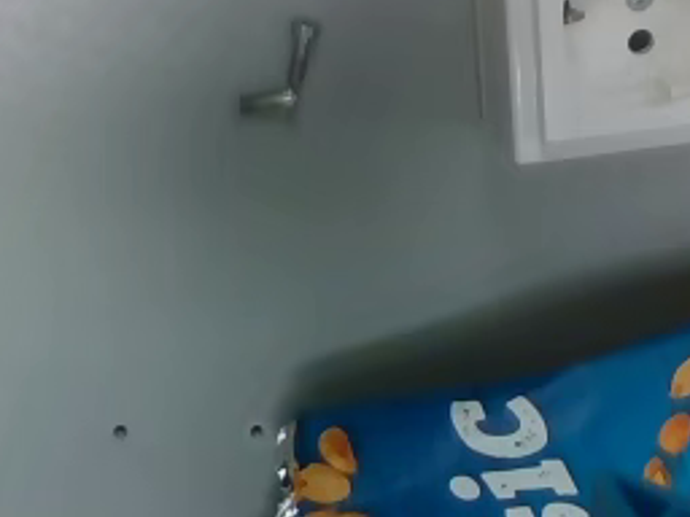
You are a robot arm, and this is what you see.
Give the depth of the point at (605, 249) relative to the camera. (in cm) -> Somewhere near 47.2 cm.
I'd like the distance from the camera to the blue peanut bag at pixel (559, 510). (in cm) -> Estimated at 44.6 cm.
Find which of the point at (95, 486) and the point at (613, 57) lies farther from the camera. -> I'd go with the point at (95, 486).
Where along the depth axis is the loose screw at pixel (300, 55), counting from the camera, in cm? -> It's 44.5 cm away.
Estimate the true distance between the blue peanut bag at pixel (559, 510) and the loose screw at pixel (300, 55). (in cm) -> Around 14.3 cm.
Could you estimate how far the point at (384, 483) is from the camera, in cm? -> It's about 44.2 cm away.
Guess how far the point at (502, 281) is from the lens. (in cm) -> 47.3 cm, roughly.
